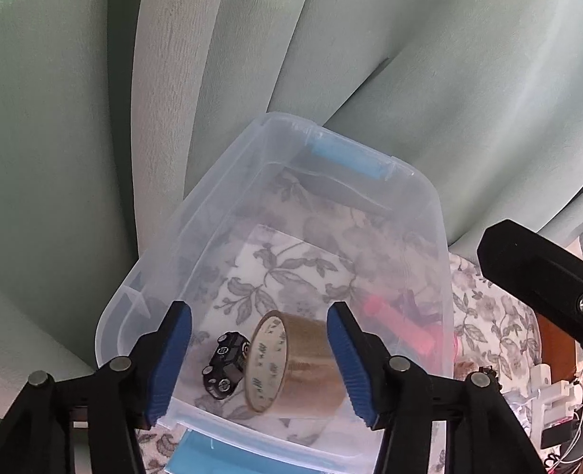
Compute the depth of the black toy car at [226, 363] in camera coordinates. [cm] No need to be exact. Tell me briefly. The black toy car at [226, 363] sits 23 centimetres from the camera.
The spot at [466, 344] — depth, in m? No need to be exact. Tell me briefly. Measured from the camera, the spot at [466, 344] is 0.37 metres away.
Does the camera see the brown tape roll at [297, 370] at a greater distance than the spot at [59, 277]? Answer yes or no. No.
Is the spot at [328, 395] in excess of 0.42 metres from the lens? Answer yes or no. No.
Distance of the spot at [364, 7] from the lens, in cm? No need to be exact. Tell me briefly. The estimated depth of the spot at [364, 7] from the camera is 22 centimetres.
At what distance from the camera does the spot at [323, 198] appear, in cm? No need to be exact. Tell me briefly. The distance between the lens and the spot at [323, 198] is 37 centimetres.
